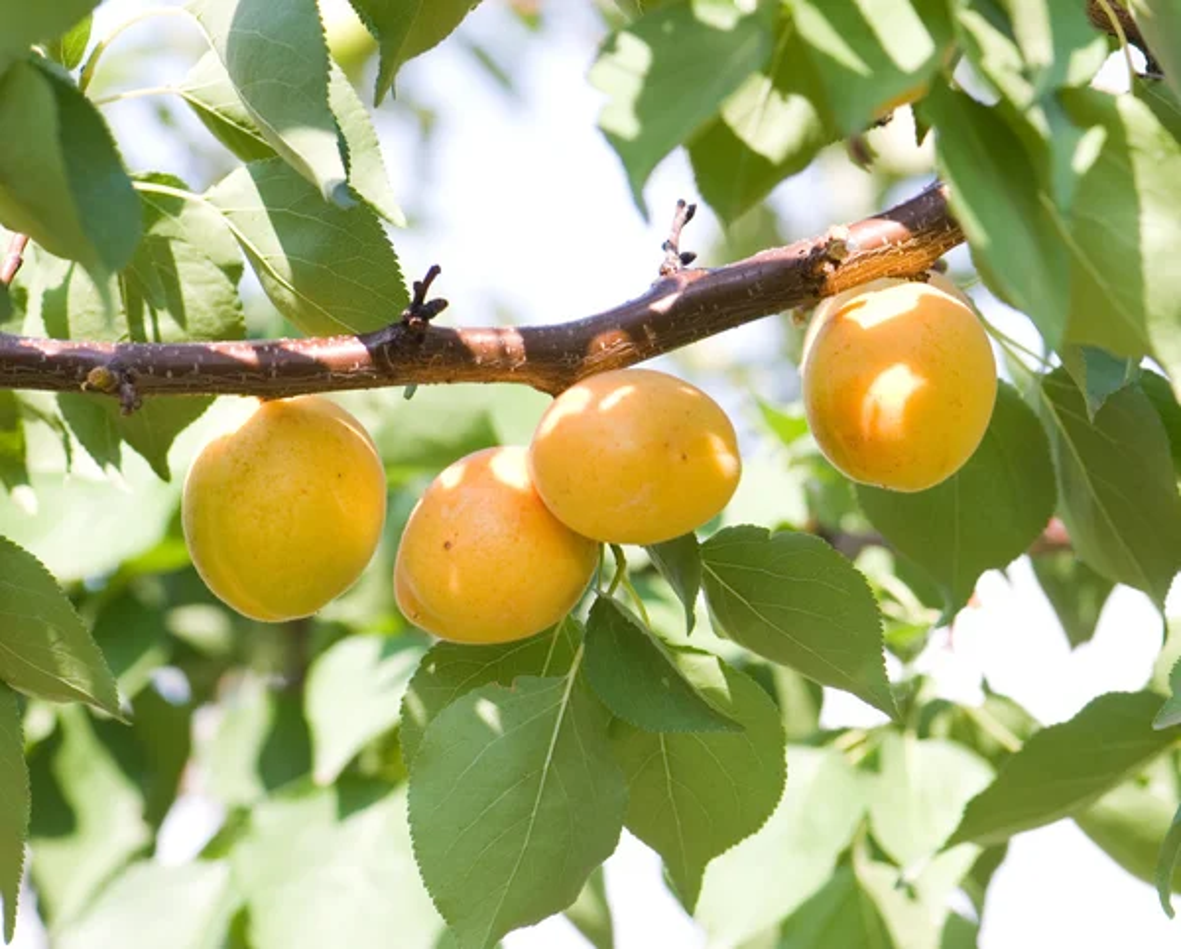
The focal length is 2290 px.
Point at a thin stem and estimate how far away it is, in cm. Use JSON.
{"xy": [136, 95], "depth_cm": 56.9}
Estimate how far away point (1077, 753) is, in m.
0.575
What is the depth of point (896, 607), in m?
0.752
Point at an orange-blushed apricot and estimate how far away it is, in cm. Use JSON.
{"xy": [284, 508], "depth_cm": 51.9}
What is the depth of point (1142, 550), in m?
0.566
